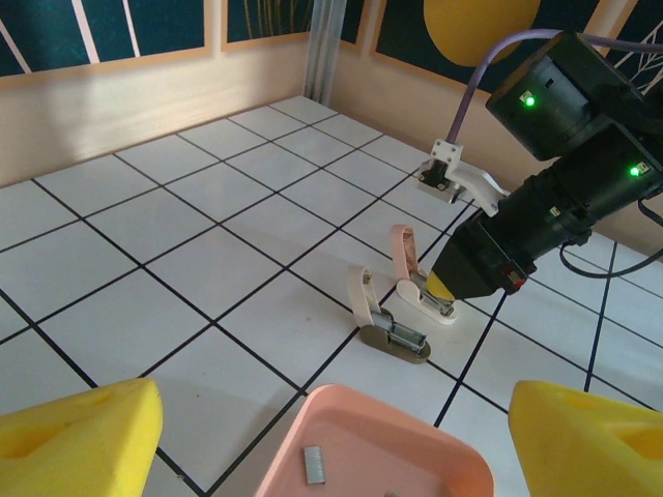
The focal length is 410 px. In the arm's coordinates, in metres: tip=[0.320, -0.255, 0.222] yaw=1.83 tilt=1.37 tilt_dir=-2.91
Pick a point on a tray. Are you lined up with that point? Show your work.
Tray: at (342, 409)
Going straight down, the gripper lands: below the picture
Gap right in the picture ≈ 0.039 m
Gap up in the picture ≈ 0.111 m
Picture right, in the arm's axes = (cos(yaw), sin(yaw)) = (cos(1.83), sin(1.83)) = (-0.256, 0.967)
Picture up, in the arm's axes = (-sin(yaw), cos(yaw)) = (-0.967, -0.256)
Move = gap right × picture right + gap up × picture up = 0.039 × (-0.256, 0.967) + 0.111 × (-0.967, -0.256) = (-0.117, 0.009) m
Target = tip + move = (0.320, -0.255) + (-0.117, 0.009) = (0.203, -0.246) m
Distance to move = √((-0.117)² + 0.009²) = 0.117 m
Lined up (within 0.02 m)? 0.117 ≥ 0.02, so no
